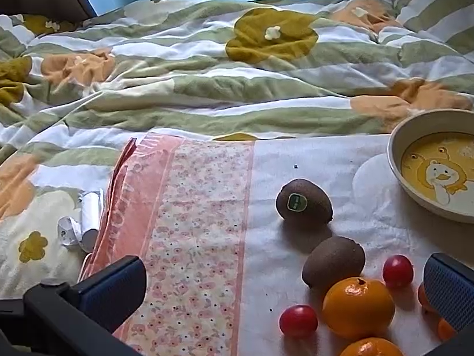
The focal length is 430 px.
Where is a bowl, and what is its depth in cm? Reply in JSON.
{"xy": [437, 120], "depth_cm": 56.3}
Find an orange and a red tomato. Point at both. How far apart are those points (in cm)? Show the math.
Orange: at (356, 304), depth ≈ 34.3 cm
Red tomato: at (298, 322), depth ≈ 35.7 cm
Gap across the image ≈ 5.2 cm
Depth gap = 35.7 - 34.3 = 1.4 cm
Straight-line distance = √(gap across the image² + depth gap²) = √(5.2² + 1.4²) = 5.4 cm
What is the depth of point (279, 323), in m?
0.36
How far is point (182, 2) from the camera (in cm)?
134.8
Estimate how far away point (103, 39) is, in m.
1.31
